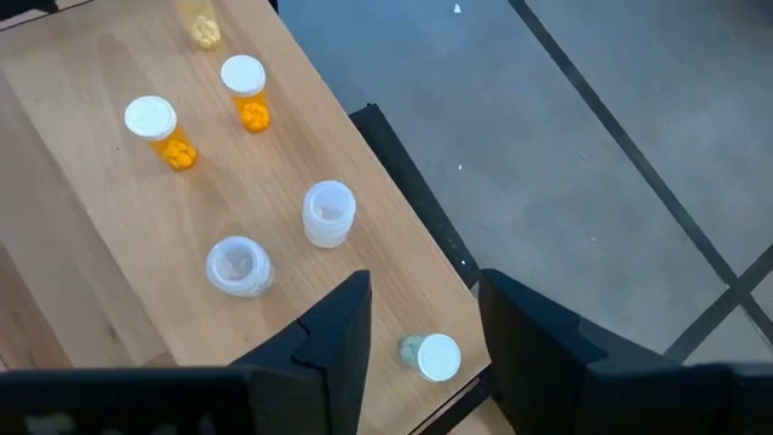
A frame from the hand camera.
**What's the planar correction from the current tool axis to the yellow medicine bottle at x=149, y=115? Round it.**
Left: 0.16 m, up: 0.03 m.

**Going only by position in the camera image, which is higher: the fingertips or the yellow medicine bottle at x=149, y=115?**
The yellow medicine bottle at x=149, y=115.

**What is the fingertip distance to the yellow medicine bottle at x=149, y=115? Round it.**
0.21 m.

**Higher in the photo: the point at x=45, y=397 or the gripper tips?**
The gripper tips.

